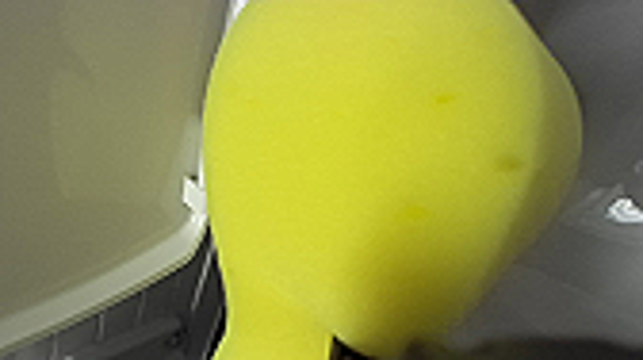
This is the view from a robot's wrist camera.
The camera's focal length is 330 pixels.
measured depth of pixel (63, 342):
63.1 cm
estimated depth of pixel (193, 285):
85.7 cm
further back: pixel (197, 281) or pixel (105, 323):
pixel (197, 281)
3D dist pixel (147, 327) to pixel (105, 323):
11.3 cm
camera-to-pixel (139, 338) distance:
75.4 cm
